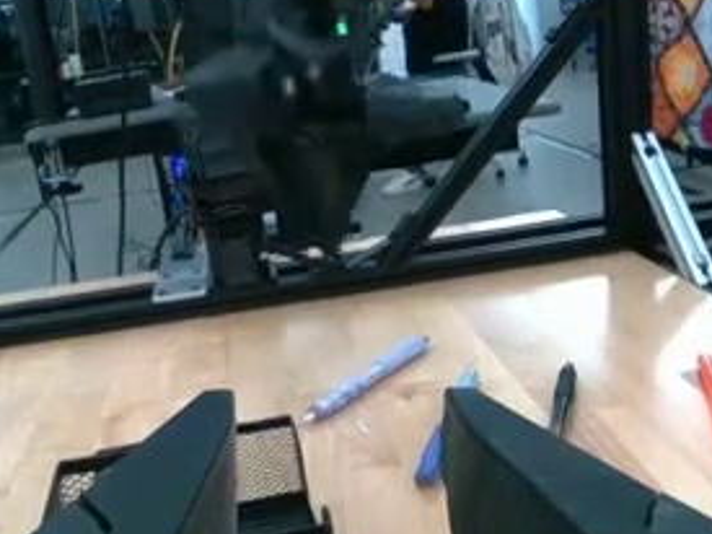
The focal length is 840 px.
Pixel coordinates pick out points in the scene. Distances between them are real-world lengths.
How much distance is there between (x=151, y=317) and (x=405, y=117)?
1.227 feet

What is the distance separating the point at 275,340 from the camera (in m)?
0.674

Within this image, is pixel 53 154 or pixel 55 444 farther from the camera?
pixel 53 154

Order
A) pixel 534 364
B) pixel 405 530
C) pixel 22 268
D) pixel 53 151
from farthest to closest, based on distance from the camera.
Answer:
pixel 22 268
pixel 53 151
pixel 534 364
pixel 405 530

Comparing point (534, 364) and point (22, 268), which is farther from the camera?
point (22, 268)

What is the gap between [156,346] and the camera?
694 mm

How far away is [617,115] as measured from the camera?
76.4cm

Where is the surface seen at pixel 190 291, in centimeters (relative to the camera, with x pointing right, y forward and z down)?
(-15.4, 76.4, 2.3)

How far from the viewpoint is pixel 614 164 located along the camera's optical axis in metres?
0.778

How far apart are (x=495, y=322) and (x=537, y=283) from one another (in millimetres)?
89

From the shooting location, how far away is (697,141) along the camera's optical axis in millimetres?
3919

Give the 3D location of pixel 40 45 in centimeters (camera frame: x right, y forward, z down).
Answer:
(-47.9, 122.1, -33.6)

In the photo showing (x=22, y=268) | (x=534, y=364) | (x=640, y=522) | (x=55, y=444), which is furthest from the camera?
(x=22, y=268)

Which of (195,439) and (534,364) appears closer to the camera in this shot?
(195,439)

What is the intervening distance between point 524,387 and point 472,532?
470 mm

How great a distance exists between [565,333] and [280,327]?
22.7 centimetres

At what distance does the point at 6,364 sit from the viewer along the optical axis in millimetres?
692

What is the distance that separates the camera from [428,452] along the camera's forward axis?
483mm

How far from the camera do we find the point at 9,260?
3.531 metres

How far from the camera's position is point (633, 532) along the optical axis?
0.229 ft

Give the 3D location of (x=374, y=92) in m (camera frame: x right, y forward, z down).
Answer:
(0.008, 0.463, -0.095)

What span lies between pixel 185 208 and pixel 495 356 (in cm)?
32.6
